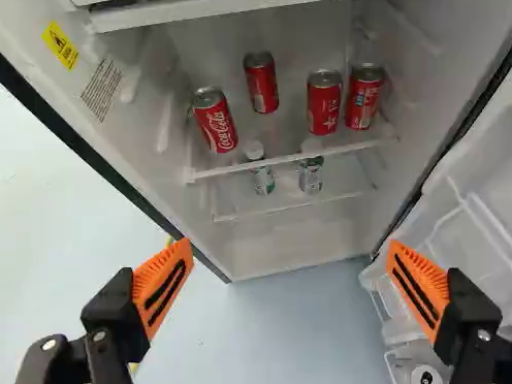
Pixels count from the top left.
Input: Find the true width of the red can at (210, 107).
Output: 50 millimeters wide.
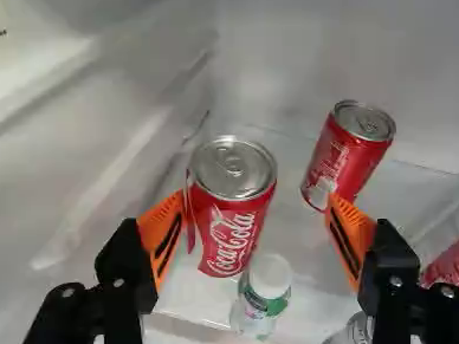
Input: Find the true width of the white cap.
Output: 40 millimeters wide.
